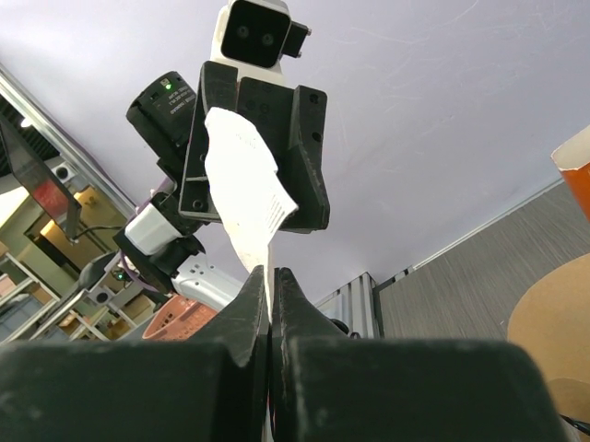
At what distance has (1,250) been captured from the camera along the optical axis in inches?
130.83

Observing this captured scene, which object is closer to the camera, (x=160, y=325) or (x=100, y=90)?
(x=100, y=90)

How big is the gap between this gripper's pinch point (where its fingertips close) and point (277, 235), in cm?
69.3

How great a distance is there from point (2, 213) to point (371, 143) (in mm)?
4143

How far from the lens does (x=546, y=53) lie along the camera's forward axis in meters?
0.655

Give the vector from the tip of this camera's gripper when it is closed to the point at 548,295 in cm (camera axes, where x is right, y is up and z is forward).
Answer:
(14.9, -2.1, 7.4)

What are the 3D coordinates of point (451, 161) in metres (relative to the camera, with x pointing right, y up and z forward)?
(0.285, 0.109, 0.741)

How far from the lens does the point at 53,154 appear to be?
798 millimetres

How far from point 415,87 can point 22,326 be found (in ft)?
12.275

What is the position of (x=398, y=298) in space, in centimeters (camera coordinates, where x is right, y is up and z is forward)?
(18.0, -13.6, 70.1)

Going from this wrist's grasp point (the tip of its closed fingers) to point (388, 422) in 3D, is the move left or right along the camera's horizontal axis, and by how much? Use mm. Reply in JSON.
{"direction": "right", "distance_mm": 16}

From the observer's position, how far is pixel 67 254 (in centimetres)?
388.8

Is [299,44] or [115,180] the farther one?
[115,180]

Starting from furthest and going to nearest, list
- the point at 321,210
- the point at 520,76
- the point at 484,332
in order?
the point at 520,76, the point at 484,332, the point at 321,210

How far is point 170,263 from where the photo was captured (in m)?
0.591

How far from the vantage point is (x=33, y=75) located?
0.742 meters

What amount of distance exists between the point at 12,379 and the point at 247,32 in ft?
0.920

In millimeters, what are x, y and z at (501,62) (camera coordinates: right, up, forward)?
(339, 261, 666)

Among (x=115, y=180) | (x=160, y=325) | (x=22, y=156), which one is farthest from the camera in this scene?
(x=160, y=325)

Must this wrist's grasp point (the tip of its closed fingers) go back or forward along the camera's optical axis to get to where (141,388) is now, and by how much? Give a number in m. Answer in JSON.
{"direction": "back", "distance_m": 0.118}

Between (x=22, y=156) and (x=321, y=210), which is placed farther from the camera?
(x=22, y=156)

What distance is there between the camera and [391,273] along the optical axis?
33.46 inches

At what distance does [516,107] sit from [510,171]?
0.115 meters

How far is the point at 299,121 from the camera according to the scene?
0.850 feet

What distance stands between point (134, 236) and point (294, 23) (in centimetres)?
39.7

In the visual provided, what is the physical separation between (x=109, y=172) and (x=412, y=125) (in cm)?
60.4

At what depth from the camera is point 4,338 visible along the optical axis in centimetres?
314.7
